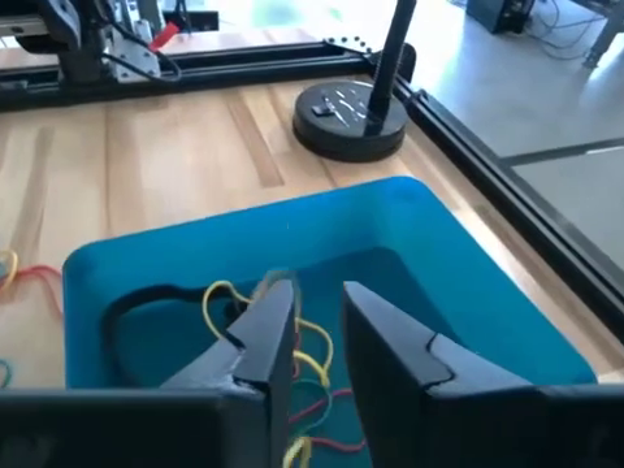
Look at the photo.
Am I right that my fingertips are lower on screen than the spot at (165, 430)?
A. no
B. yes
A
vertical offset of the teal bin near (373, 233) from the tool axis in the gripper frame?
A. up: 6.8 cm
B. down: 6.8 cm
B
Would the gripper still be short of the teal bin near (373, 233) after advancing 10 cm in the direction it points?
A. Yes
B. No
A
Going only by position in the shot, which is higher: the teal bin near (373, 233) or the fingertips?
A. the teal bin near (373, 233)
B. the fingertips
A
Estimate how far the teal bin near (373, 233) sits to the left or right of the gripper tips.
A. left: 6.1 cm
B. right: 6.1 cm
B
